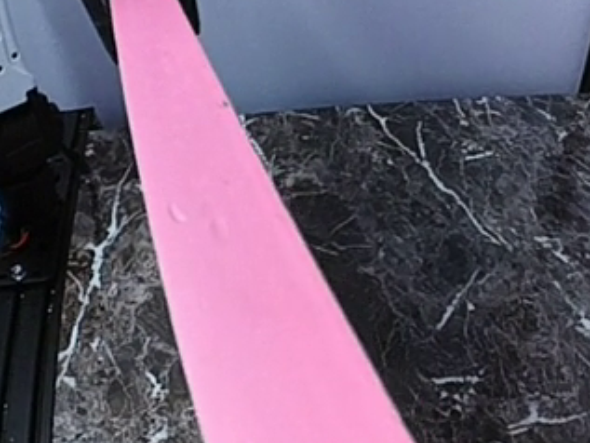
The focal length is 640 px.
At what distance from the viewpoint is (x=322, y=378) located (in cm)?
7.8

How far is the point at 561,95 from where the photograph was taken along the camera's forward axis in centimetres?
84.0

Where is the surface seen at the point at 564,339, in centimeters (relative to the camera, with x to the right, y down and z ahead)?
(23.2, 10.2, 51.0)

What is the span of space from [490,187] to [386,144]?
133 mm

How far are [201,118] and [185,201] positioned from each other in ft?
0.085

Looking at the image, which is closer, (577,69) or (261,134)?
(261,134)

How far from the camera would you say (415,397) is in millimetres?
472

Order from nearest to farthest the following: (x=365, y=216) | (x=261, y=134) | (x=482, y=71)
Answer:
(x=365, y=216), (x=261, y=134), (x=482, y=71)

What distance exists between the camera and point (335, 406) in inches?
2.96

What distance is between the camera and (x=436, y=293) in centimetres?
55.5

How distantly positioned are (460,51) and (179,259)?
808mm

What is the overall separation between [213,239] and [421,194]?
1.914 ft

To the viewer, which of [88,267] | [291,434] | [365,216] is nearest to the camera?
[291,434]

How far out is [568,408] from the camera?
457mm

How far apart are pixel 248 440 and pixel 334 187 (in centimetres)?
60.1

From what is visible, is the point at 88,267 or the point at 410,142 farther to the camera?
the point at 410,142

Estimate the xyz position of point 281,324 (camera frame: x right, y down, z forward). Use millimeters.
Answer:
(-2, 14, 85)

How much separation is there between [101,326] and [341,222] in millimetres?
251

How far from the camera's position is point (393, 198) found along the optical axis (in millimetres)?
656

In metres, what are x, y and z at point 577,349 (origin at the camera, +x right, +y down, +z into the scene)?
(0.241, 0.110, 0.501)

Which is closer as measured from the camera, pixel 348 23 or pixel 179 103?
pixel 179 103

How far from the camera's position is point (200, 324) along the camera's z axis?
88mm

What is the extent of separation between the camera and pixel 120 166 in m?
0.700
